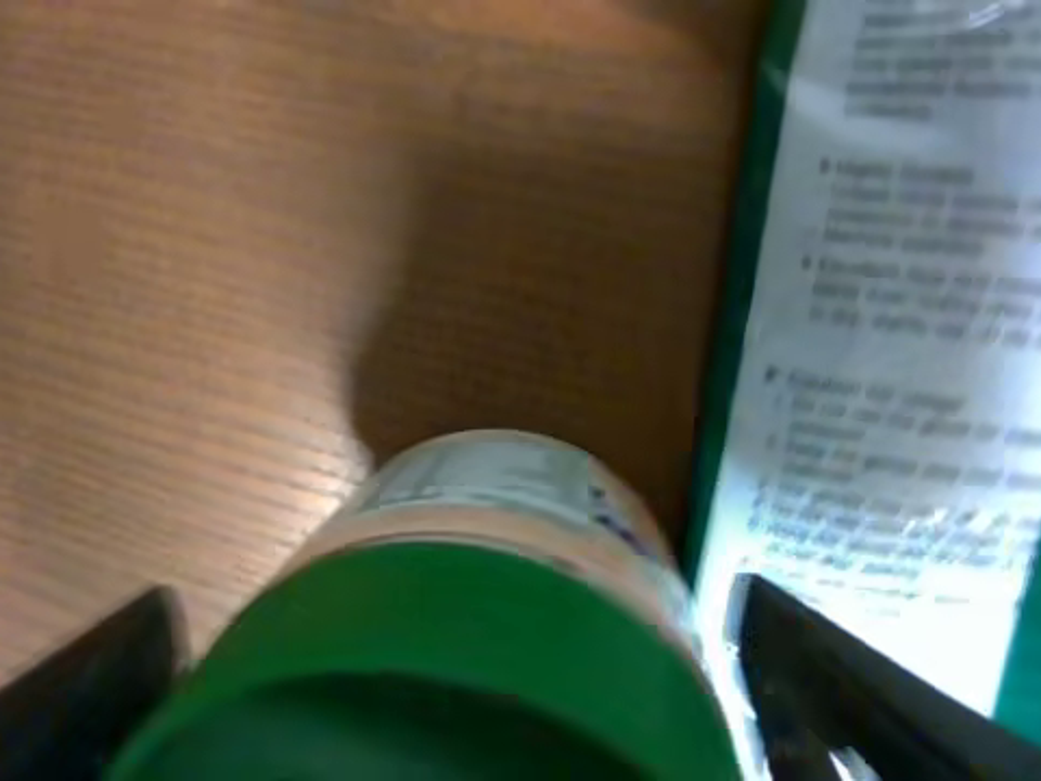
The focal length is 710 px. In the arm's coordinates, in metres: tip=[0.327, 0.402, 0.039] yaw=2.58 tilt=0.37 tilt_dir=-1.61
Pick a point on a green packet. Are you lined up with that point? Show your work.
Green packet: pixel (929, 326)
Going straight down, the gripper lands at: (485, 543)
Error right in the picture ≈ 0.068 m
Error up in the picture ≈ 0.044 m
Picture right, in the arm's axes = (cos(yaw), sin(yaw)) = (cos(2.58), sin(2.58)) = (-0.846, 0.533)
Picture up, in the arm's axes = (-sin(yaw), cos(yaw)) = (-0.533, -0.846)
Move = error right × picture right + error up × picture up = 0.068 × (-0.846, 0.533) + 0.044 × (-0.533, -0.846) = (-0.081, -0.001) m
New position = tip + move = (0.327, 0.402) + (-0.081, -0.001) = (0.246, 0.401) m
Distance to move = √((-0.081)² + (-0.001)²) = 0.081 m
Lined up (within 0.02 m)? 0.081 ≥ 0.02, so no
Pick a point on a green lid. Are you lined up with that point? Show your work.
Green lid: pixel (471, 638)
Going straight down, the gripper lands at: (485, 543)
Error right in the picture ≈ 0.009 m
Error up in the picture ≈ 0.019 m (measured in the arm's xy plane; from this camera angle, the point appears below the landing spot)
Picture right, in the arm's axes = (cos(yaw), sin(yaw)) = (cos(2.58), sin(2.58)) = (-0.846, 0.533)
Picture up, in the arm's axes = (-sin(yaw), cos(yaw)) = (-0.533, -0.846)
Move = error right × picture right + error up × picture up = 0.009 × (-0.846, 0.533) + 0.019 × (-0.533, -0.846) = (-0.018, -0.011) m
New position = tip + move = (0.327, 0.402) + (-0.018, -0.011) = (0.309, 0.391) m
Distance to move = √((-0.018)² + (-0.011)²) = 0.021 m
Lined up (within 0.02 m)? 0.021 ≥ 0.02, so no
